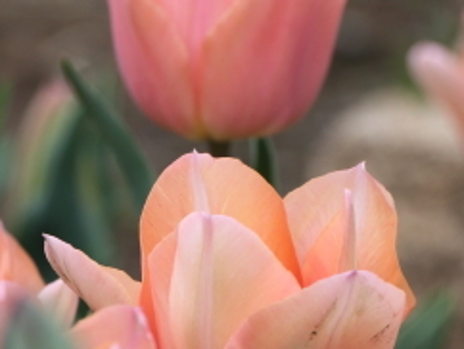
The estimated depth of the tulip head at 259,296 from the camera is 43.6 cm.
